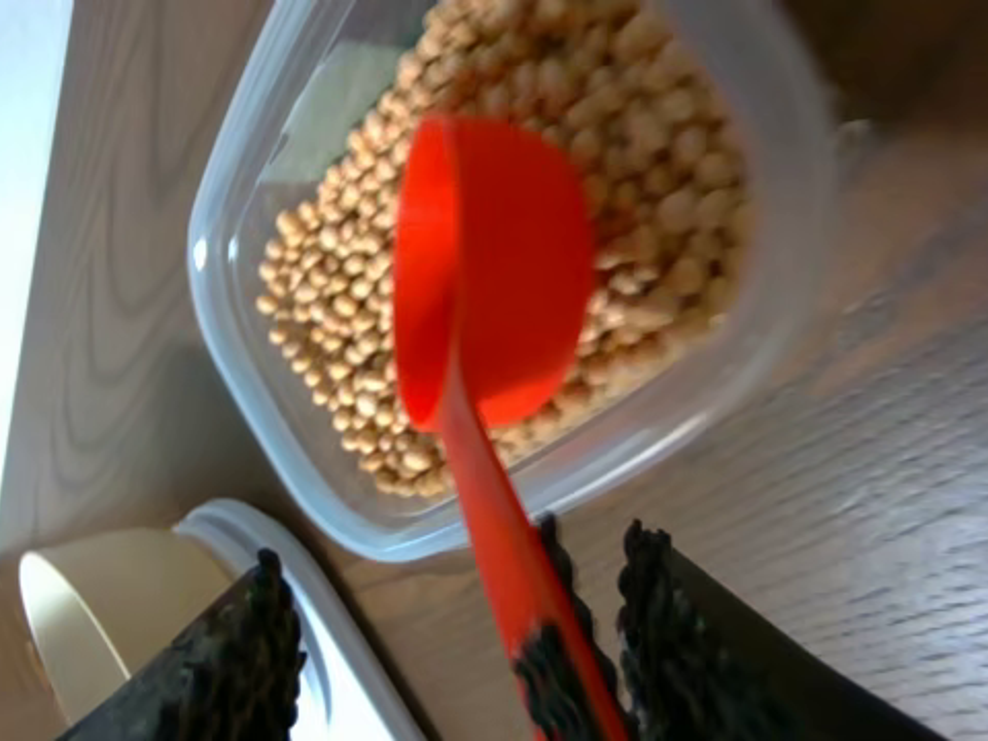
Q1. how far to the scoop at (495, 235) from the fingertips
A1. 2.5 inches

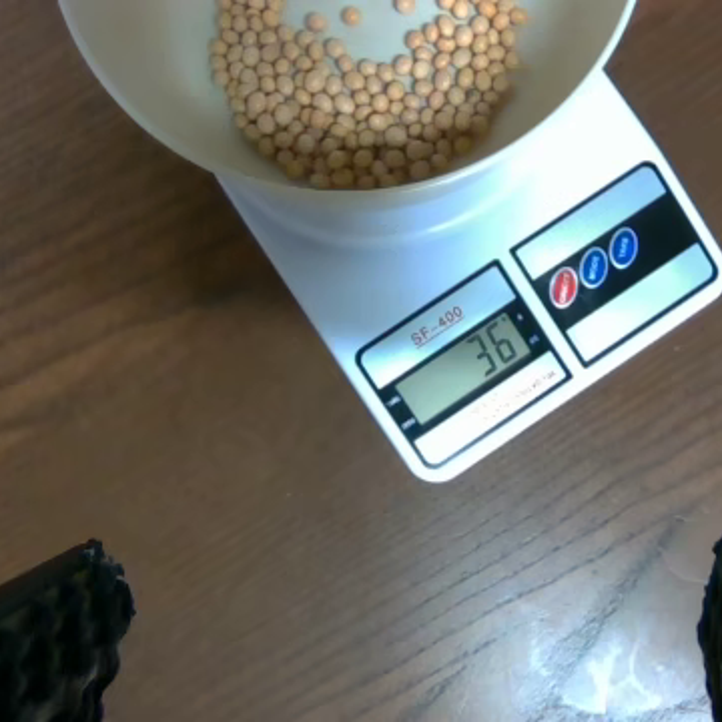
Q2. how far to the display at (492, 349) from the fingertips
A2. 6.5 inches

